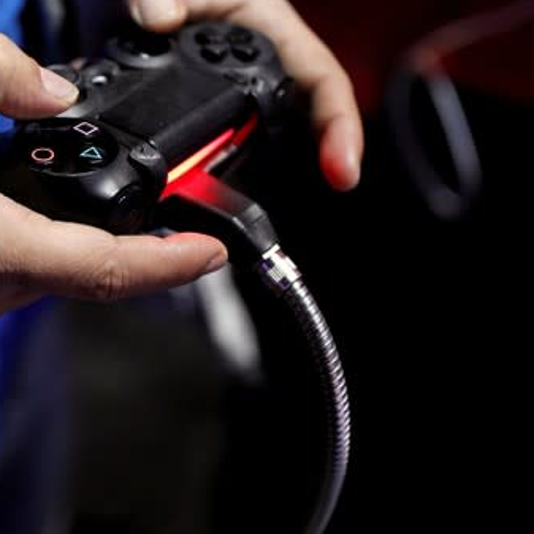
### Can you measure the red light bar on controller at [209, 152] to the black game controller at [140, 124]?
39 mm

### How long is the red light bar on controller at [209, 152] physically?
51 mm

